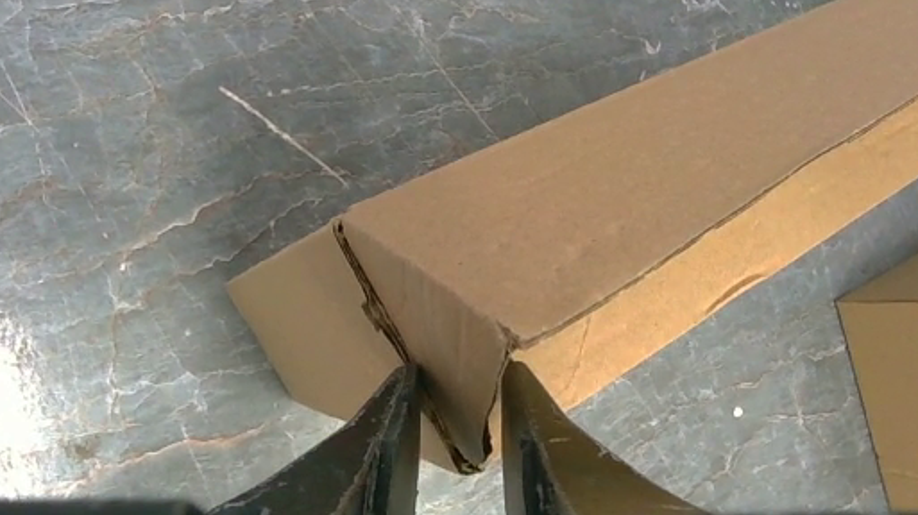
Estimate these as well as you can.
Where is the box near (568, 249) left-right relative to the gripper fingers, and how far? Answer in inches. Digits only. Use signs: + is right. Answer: 0.9
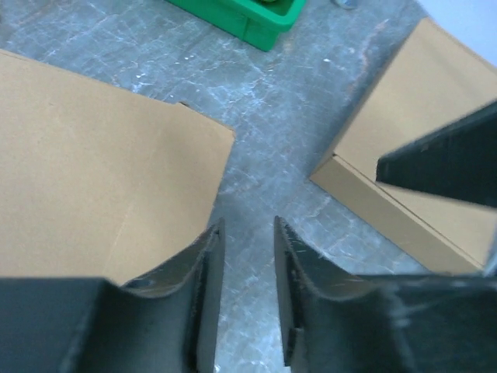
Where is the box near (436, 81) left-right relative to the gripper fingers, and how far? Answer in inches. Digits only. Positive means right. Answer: 8.5
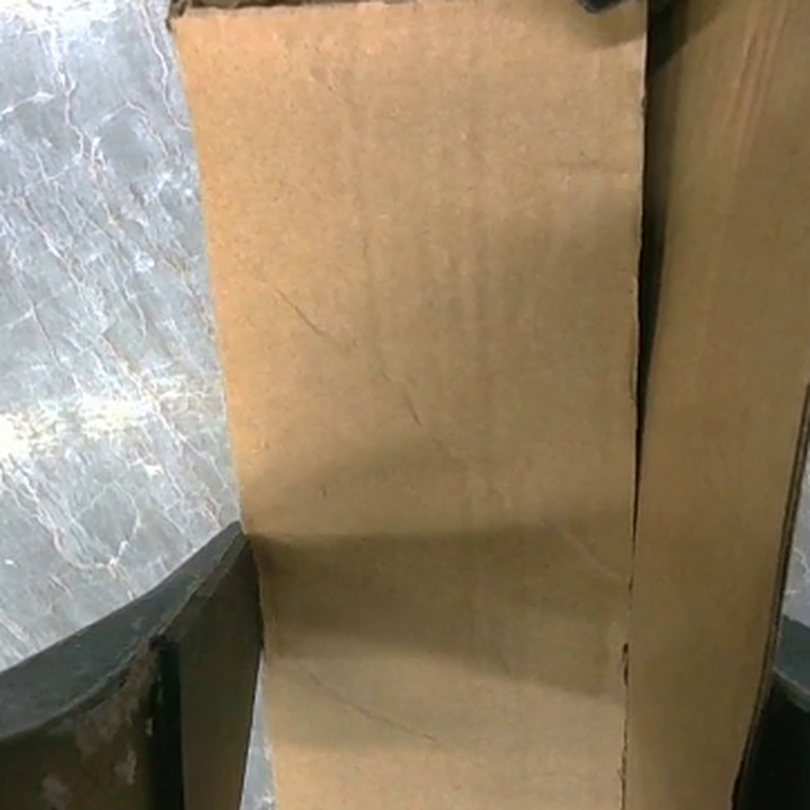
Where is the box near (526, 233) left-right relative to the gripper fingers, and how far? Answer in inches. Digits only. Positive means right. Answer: 0.4
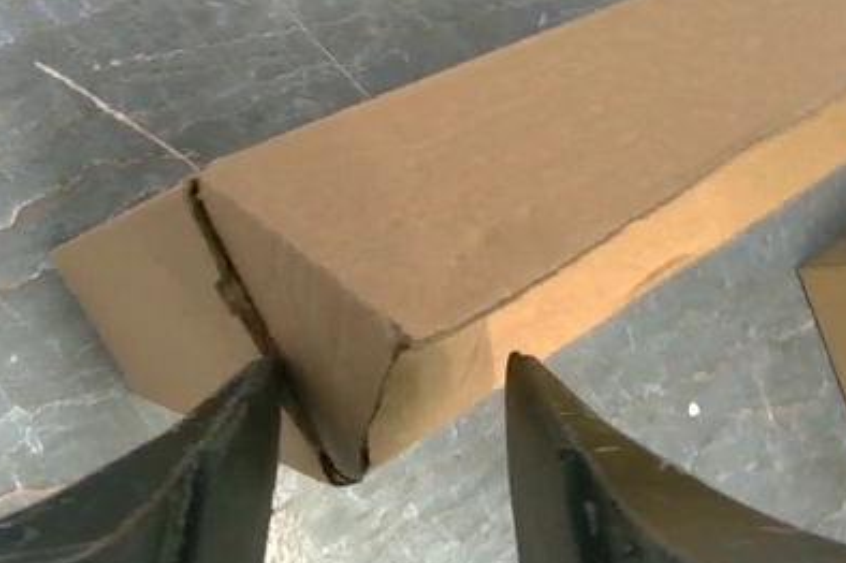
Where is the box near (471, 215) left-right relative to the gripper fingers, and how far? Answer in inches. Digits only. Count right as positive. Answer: 0.6
